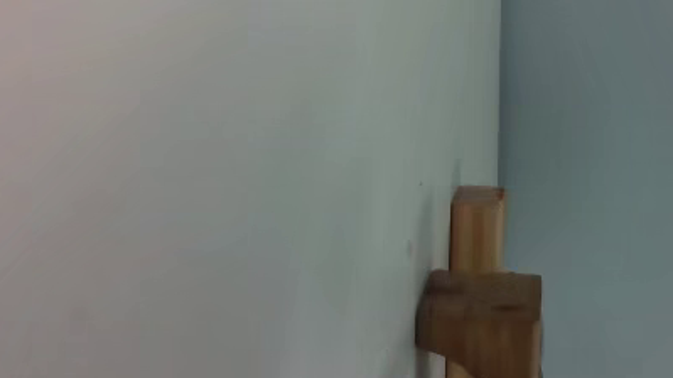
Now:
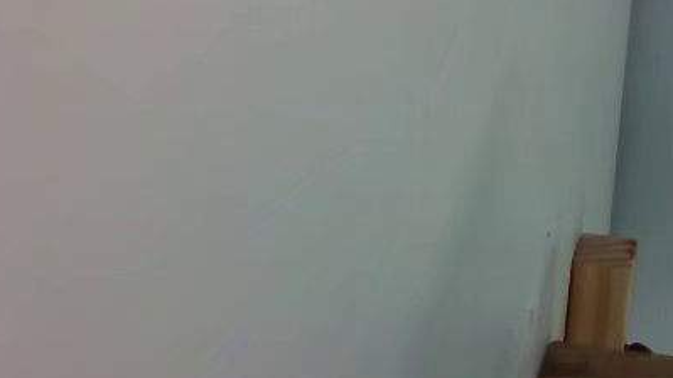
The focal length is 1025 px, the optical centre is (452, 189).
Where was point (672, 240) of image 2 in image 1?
[547, 195]
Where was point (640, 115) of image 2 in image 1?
[514, 85]
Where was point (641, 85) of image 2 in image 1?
[514, 57]
